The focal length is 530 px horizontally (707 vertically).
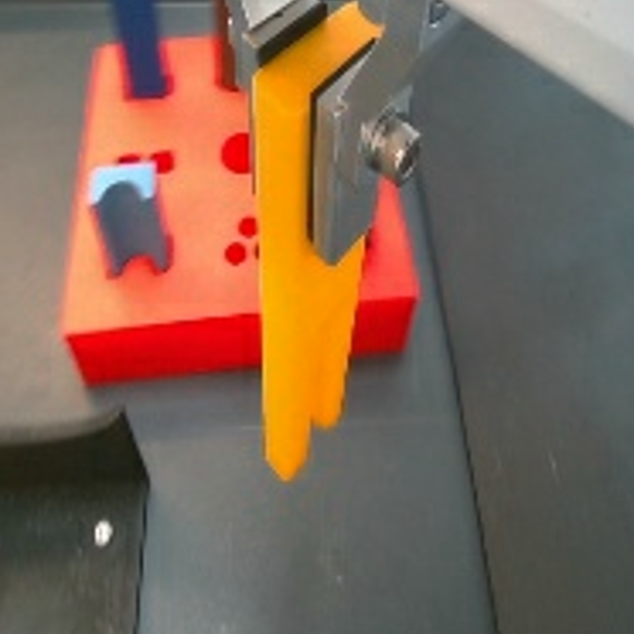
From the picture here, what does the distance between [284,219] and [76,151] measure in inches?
15.46

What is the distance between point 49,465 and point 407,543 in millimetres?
218

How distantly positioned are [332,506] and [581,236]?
0.654 feet

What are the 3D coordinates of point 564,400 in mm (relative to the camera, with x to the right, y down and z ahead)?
(143, 36, 316)

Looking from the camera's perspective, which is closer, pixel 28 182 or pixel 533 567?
pixel 533 567

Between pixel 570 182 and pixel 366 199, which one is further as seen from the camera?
pixel 570 182

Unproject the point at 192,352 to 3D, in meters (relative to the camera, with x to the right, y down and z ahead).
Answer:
(-0.084, 0.018, 0.356)

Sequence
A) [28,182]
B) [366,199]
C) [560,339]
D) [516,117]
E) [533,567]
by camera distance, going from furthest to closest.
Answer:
[28,182], [516,117], [560,339], [533,567], [366,199]

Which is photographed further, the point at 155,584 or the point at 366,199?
the point at 155,584

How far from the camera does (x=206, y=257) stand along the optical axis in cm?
35.4

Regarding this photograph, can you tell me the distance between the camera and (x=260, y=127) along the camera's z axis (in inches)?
4.95

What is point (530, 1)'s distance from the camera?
0.07 m

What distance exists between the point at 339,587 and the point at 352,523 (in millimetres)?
31

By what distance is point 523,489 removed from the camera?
31.9 centimetres

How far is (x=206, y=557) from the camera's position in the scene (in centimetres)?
32.0

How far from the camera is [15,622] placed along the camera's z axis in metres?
0.29

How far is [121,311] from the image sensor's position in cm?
33.1

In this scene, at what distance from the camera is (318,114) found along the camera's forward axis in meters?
0.12

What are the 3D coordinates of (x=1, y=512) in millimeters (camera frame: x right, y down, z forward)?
(-193, 90, 314)

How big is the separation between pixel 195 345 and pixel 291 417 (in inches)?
6.53

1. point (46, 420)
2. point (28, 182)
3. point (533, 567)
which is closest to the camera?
point (533, 567)

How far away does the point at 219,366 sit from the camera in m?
0.37
